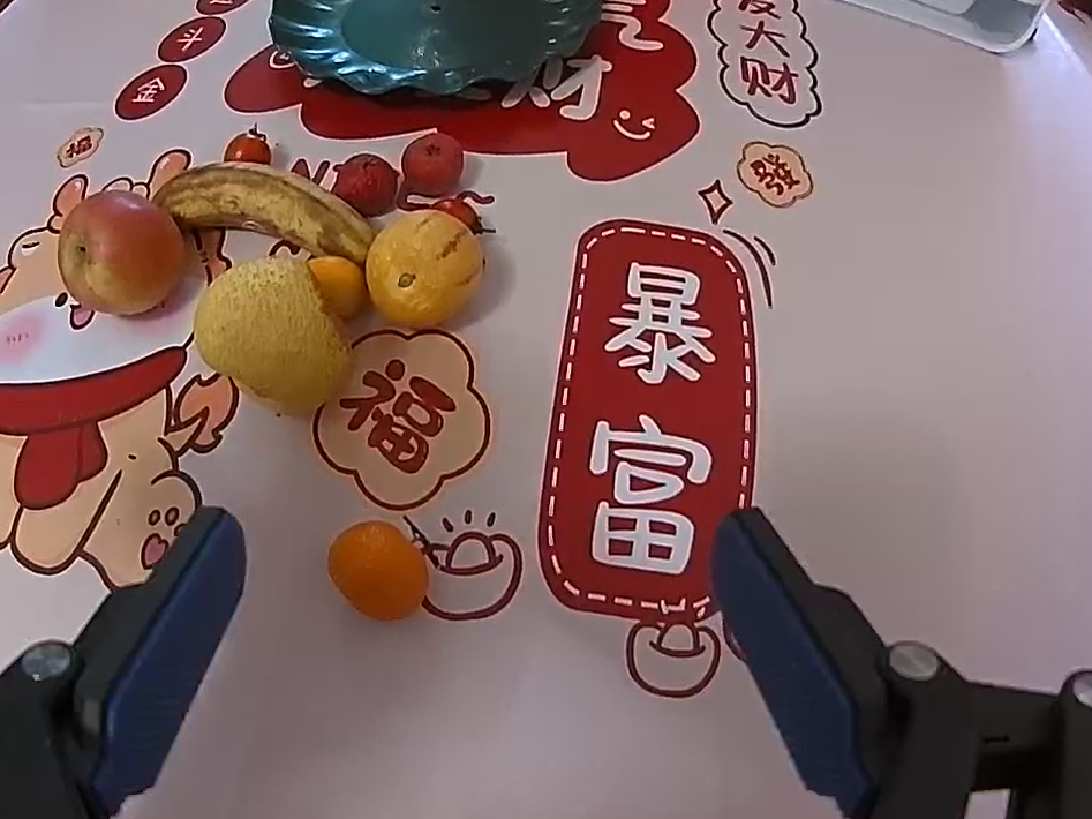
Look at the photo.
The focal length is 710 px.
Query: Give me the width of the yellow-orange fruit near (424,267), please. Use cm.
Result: About 5.3 centimeters
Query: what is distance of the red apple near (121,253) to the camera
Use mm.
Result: About 312 millimeters
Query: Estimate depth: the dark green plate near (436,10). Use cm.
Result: About 48.7 centimeters
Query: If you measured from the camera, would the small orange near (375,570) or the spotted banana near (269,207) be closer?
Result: The small orange
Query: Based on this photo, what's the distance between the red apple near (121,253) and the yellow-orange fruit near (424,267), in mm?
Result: About 151 millimeters
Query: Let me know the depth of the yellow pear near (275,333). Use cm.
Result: About 26.9 centimeters
